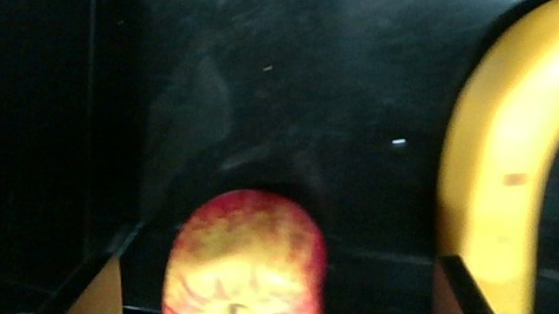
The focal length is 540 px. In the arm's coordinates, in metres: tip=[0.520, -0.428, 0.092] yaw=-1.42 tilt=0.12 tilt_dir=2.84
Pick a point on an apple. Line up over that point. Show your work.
Apple: at (243, 295)
Going straight down, the gripper lands at: (298, 172)
Offset right in the image ≈ -0.017 m
Offset up in the image ≈ -0.024 m
Image right, in the arm's axes = (cos(yaw), sin(yaw)) = (cos(-1.42), sin(-1.42)) = (0.150, -0.989)
Image up, in the arm's axes = (-sin(yaw), cos(yaw)) = (0.989, 0.150)
Move = offset right * image right + offset up * image up = -0.017 * (0.150, -0.989) + (-0.024) * (0.989, 0.150) = (-0.026, 0.013) m
Goal = tip + move = (0.520, -0.428) + (-0.026, 0.013) = (0.494, -0.415) m
Length of the move = sqrt((-0.026)^2 + 0.013^2) = 0.029 m
Already lined up (within 0.02 m)? 0.029 >= 0.02, so no
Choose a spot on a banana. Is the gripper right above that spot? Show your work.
Banana: at (533, 81)
Going straight down, the gripper lands at: (298, 172)
Offset right in the image ≈ 0.093 m
Offset up in the image ≈ 0.053 m
Image right, in the arm's axes = (cos(yaw), sin(yaw)) = (cos(-1.42), sin(-1.42)) = (0.150, -0.989)
Image up, in the arm's axes = (-sin(yaw), cos(yaw)) = (0.989, 0.150)
Move = offset right * image right + offset up * image up = 0.093 * (0.150, -0.989) + 0.053 * (0.989, 0.150) = (0.066, -0.084) m
Goal = tip + move = (0.520, -0.428) + (0.066, -0.084) = (0.586, -0.512) m
Length of the move = sqrt(0.066^2 + (-0.084)^2) = 0.107 m
Lined up (within 0.02 m)? 0.107 >= 0.02, so no
